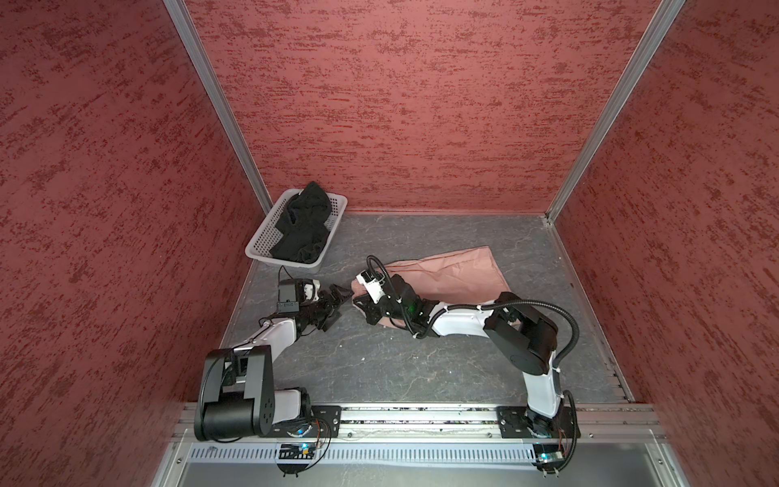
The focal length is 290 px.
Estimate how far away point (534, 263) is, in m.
1.077
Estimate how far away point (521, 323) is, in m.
0.554
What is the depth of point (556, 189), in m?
1.181
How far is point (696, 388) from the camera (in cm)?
66.4
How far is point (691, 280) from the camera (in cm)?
67.9
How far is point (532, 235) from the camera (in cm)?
117.7
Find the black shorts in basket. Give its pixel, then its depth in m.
(308, 211), 1.108 m
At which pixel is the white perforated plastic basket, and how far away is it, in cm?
(337, 202), 116.3 cm
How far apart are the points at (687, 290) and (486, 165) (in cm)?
65.8
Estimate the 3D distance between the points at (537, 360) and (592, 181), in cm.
81.1
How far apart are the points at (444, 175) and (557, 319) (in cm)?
62.9
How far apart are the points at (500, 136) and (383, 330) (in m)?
0.744
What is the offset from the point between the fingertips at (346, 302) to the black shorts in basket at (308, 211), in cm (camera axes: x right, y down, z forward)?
-17.8, -30.5, 19.8
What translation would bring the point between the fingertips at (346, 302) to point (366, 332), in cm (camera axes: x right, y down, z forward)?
6.4, 9.1, 0.2
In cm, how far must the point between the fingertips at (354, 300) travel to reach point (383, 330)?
14.0
